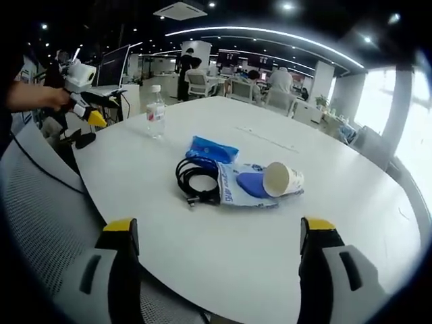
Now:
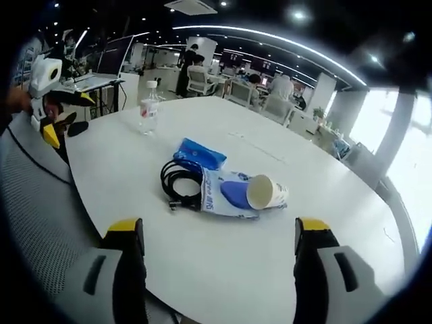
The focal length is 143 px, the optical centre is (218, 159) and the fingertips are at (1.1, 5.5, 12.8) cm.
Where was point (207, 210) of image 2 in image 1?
[227, 203]
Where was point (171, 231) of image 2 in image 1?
[191, 226]
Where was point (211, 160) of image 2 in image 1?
[224, 155]
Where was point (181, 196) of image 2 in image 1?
[199, 191]
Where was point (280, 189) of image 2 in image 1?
[295, 175]
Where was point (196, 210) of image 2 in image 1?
[214, 204]
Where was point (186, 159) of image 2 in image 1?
[199, 156]
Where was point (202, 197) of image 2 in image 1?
[221, 190]
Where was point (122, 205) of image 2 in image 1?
[138, 206]
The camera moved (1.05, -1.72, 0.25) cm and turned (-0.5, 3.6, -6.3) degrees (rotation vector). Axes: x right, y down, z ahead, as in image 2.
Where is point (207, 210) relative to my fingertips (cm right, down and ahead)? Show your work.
In image 1: (227, 203)
Lens distortion: small
With the camera's turn undone = (227, 203) rotated by (0.5, -3.6, 6.3) degrees = (213, 202)
Shift in y = 202 − 210 = -8 px, too small to triangulate
Depth ≈ 24.7 cm
Right of the camera ≈ -2.0 cm
Down from the camera ≈ 9.4 cm
From the fingertips = (right, down, depth) − fingertips = (-2.0, 9.4, 24.7) − (1.1, 5.5, 12.8) = (-3.1, 3.9, 11.9) cm
Between the fingers? no
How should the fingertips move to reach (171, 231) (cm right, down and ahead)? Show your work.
In image 1: (191, 226)
Lens distortion: too large to triangulate
Depth ≈ 21.6 cm
Right of the camera ≈ -8.2 cm
Down from the camera ≈ 12.6 cm
From the fingertips = (right, down, depth) − fingertips = (-8.2, 12.6, 21.6) − (1.1, 5.5, 12.8) = (-9.3, 7.1, 8.8) cm
Between the fingers? no
